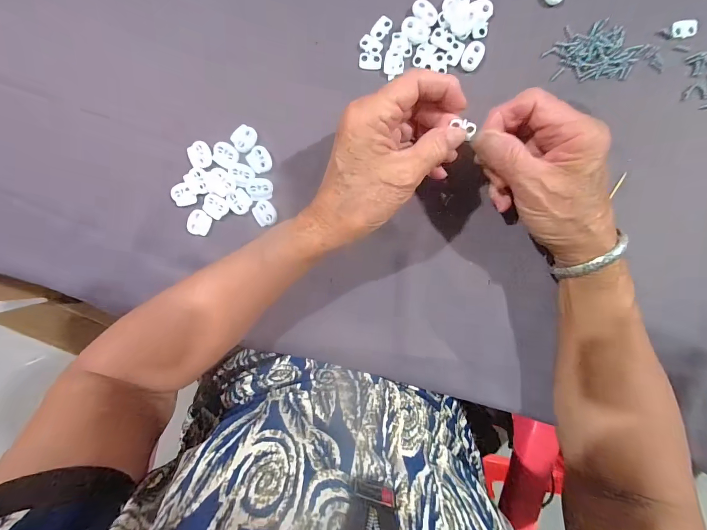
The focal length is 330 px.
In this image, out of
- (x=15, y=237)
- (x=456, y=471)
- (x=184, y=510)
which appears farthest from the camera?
(x=15, y=237)

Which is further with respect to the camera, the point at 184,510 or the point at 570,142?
the point at 570,142

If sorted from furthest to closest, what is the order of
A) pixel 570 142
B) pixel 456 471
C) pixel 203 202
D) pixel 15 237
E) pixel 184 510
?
pixel 15 237
pixel 203 202
pixel 456 471
pixel 570 142
pixel 184 510

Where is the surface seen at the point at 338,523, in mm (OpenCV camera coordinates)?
(-8, 138, 175)

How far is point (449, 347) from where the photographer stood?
0.985ft

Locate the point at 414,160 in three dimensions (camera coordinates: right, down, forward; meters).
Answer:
(0.039, -0.066, 0.209)

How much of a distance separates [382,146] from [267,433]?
0.202m

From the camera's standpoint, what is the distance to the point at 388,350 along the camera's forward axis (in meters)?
0.310

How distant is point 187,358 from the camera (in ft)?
0.832

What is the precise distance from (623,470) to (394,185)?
0.271 meters

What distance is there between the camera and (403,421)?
25.9 cm

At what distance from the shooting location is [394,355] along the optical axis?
31.0 cm

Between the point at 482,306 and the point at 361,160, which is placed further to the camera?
the point at 482,306

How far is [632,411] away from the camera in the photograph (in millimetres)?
241

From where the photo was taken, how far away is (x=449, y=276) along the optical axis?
29.2 centimetres

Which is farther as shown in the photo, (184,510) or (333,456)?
(333,456)

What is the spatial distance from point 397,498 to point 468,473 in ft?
0.261

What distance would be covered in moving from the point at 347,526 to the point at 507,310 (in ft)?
0.692

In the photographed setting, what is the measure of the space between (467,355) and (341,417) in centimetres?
12.7

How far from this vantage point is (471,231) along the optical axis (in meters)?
0.284

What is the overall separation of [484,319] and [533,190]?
126 mm

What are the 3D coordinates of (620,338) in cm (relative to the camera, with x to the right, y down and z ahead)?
(19.3, 5.3, 23.8)

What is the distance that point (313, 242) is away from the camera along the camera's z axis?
0.220 meters
